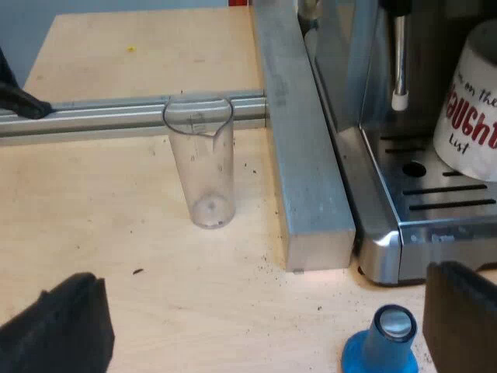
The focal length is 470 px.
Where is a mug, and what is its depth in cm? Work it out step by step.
Position in the image: (470, 109)
Endpoints: (465, 43), (465, 174)
Size in pixels = 174 - 43 = 131 px
True size ≈ 9.7 cm
Distance from the camera = focal length × true size / size in pixels = 470 × 9.7 / 131 = 34.8 cm
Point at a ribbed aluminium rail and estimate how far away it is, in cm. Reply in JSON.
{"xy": [101, 116], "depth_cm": 48.1}
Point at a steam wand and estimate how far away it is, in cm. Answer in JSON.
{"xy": [398, 54], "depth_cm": 35.9}
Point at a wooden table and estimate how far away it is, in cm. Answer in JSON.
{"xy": [116, 225], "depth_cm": 41.3}
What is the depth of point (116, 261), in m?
0.388
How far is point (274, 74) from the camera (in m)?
0.482
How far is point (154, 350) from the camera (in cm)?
33.6
